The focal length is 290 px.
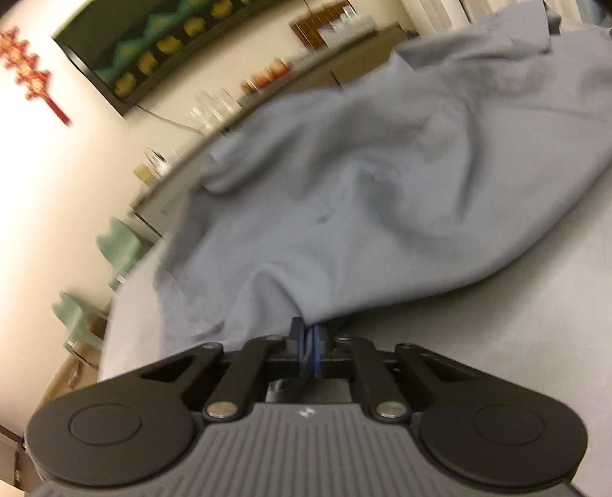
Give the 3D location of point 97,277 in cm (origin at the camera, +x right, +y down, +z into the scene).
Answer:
(-145.4, 11.2, 159.1)

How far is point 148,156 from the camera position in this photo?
4.418 feet

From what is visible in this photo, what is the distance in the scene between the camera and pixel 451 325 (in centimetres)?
14.6

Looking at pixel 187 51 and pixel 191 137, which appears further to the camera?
pixel 191 137

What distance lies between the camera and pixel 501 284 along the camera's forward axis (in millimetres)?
138

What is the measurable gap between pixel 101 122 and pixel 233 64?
82.0 centimetres

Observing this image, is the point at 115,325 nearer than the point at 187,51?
Yes

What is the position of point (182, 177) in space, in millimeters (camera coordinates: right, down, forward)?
(-601, -400, 1241)

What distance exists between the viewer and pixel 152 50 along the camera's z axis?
1.01m

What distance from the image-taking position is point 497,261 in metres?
0.13

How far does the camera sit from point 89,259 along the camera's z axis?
1.51m

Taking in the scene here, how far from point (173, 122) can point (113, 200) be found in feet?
1.95

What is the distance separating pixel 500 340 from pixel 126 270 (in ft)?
5.42

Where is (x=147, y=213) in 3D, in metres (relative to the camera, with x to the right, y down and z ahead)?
(-0.795, -0.239, 1.256)

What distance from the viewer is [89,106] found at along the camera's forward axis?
3.543 feet

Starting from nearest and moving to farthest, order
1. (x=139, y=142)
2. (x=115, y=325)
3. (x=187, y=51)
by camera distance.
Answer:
1. (x=115, y=325)
2. (x=187, y=51)
3. (x=139, y=142)

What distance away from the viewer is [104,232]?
1.48 meters

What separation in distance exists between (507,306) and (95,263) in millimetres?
2089

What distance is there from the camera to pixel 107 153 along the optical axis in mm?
1266

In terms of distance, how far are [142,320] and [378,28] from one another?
1683mm

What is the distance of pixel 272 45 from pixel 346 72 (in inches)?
20.51

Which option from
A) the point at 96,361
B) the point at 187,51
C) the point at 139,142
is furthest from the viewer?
the point at 96,361

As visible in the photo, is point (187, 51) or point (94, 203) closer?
point (187, 51)
